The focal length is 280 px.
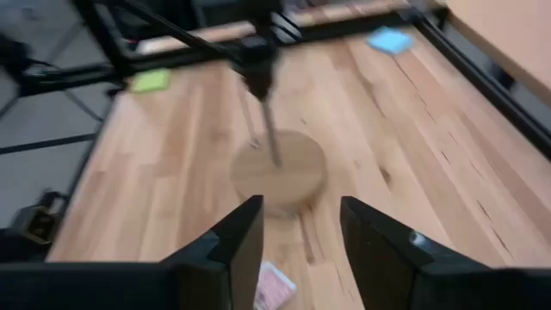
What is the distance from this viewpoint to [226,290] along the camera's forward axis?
0.054 meters

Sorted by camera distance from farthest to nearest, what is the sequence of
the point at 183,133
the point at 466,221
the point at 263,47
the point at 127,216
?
the point at 183,133 → the point at 127,216 → the point at 466,221 → the point at 263,47

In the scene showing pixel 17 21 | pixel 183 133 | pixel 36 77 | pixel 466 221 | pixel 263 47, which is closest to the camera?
pixel 263 47

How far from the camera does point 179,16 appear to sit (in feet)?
7.273

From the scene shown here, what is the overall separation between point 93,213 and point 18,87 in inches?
19.15

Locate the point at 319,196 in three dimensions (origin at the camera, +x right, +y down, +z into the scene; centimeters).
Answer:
(6.1, 5.6, 39.0)

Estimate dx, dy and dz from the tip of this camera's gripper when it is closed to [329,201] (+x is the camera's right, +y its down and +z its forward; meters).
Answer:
(0.062, 0.044, 0.274)

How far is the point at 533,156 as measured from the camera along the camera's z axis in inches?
15.10

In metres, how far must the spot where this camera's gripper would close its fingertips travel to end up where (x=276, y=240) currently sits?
0.262

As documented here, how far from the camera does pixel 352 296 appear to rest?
0.988 feet

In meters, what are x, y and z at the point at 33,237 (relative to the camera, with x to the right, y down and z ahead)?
(-0.326, 0.108, 0.369)

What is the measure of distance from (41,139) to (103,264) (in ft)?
7.950

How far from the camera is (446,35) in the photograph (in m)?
0.593

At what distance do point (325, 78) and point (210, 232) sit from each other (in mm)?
539

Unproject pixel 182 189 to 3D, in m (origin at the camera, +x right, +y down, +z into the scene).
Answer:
(-0.146, 0.051, 0.432)

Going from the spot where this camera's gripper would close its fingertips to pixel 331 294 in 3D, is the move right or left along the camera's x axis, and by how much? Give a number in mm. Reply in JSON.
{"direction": "right", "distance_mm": 51}

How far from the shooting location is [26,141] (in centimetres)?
188.0

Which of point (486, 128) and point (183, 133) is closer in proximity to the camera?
point (486, 128)

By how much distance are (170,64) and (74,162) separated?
143.6cm

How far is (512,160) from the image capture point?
1.257ft

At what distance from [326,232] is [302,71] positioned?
37.1 centimetres

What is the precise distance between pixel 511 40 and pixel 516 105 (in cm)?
20.7

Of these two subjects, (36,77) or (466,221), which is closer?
(466,221)

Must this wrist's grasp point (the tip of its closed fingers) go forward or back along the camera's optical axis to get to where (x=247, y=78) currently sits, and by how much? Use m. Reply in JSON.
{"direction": "forward", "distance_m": 0.166}

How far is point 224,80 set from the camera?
61.2cm

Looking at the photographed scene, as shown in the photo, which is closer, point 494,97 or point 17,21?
point 494,97

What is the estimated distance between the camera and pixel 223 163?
0.456 meters
